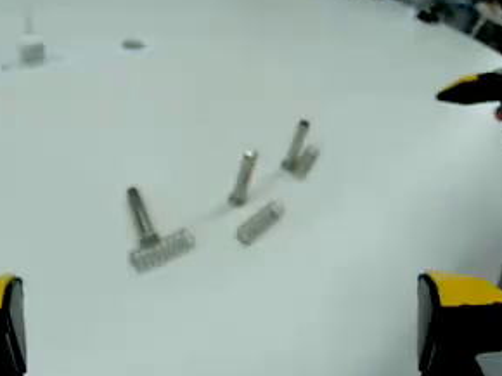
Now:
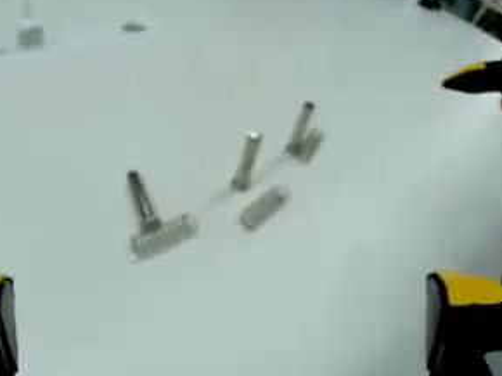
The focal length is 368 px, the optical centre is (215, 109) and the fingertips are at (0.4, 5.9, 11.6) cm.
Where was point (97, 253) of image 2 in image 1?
[98, 265]
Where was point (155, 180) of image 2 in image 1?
[153, 196]
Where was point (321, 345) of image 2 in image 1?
[316, 352]
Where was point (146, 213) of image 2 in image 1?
[144, 228]
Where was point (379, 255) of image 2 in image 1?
[375, 265]
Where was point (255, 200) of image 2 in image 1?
[252, 215]
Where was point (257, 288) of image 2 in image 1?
[253, 300]
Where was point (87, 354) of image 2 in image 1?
[89, 360]
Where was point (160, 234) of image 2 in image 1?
[158, 249]
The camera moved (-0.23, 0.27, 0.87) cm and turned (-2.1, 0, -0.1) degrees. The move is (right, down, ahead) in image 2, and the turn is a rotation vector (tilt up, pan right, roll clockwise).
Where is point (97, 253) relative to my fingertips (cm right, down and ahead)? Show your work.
In image 1: (98, 265)
Lens distortion: too large to triangulate
Depth by eye ≈ 23.8 cm
Right of the camera ≈ -8.4 cm
Down from the camera ≈ 10.2 cm
Offset = (right, down, depth) - fingertips = (-8.4, 10.2, 23.8) - (0.4, 5.9, 11.6) = (-8.8, 4.3, 12.2) cm
Between the fingers? no
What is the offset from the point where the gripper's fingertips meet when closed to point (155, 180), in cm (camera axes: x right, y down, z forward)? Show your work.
In image 1: (153, 196)
Lens distortion: small
Corrected for the turn = (153, 196) rotated by (2.1, 0, 0.1) degrees = (153, 182)
Parallax in x = 153 - 155 = -2 px, too small to triangulate
Depth by eye ≈ 30.9 cm
Right of the camera ≈ -5.2 cm
Down from the camera ≈ 6.1 cm
Offset = (right, down, depth) - fingertips = (-5.2, 6.1, 30.9) - (0.4, 5.9, 11.6) = (-5.6, 0.2, 19.3) cm
Between the fingers? no
